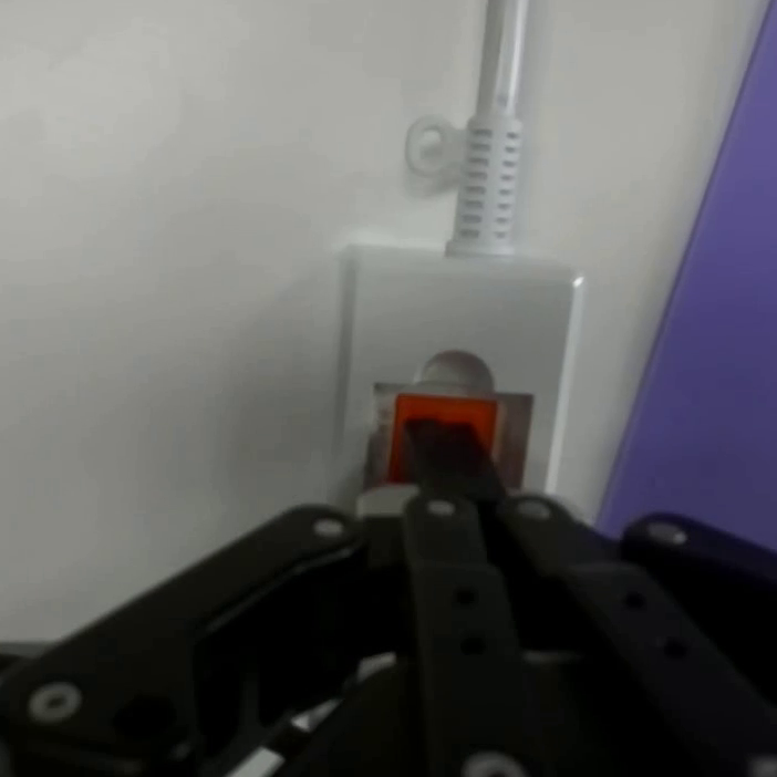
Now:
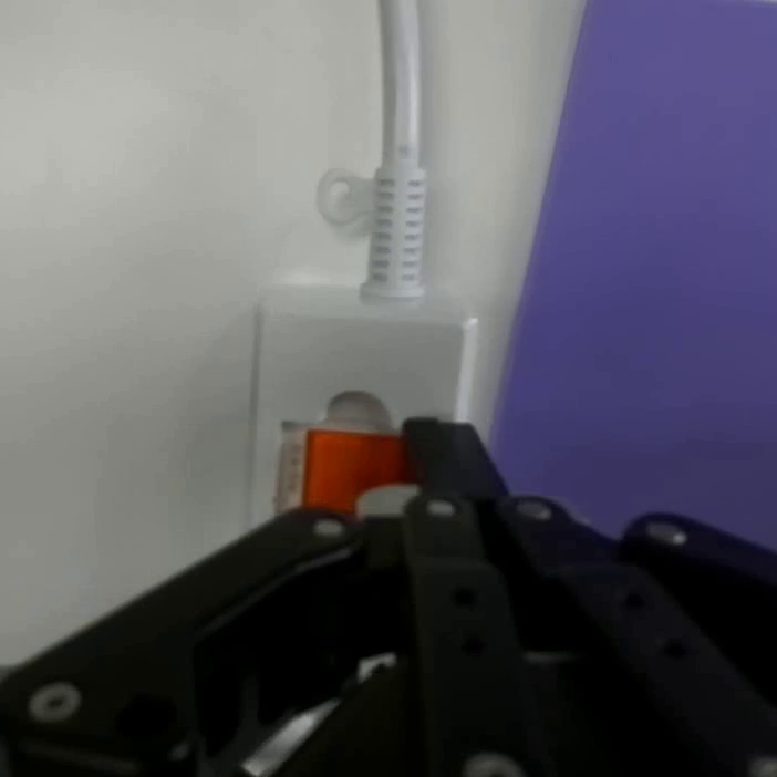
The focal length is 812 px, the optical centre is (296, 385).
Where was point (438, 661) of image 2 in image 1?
on the gripper
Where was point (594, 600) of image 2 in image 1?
on the gripper
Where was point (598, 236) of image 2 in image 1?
[760, 233]
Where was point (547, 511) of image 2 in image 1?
on the gripper
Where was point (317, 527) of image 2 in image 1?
on the gripper
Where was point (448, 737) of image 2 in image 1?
on the gripper
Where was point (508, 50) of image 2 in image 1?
[692, 31]
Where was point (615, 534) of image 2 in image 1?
on the gripper
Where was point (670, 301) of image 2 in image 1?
out of view
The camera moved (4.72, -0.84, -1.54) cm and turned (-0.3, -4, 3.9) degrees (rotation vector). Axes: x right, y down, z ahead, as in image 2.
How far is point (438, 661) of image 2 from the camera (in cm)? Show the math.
Match in image 1: it moves with the camera, so can't triangulate
Depth ≈ 8.6 cm
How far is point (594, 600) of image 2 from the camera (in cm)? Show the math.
Match in image 1: it moves with the camera, so can't triangulate
Depth ≈ 9.8 cm
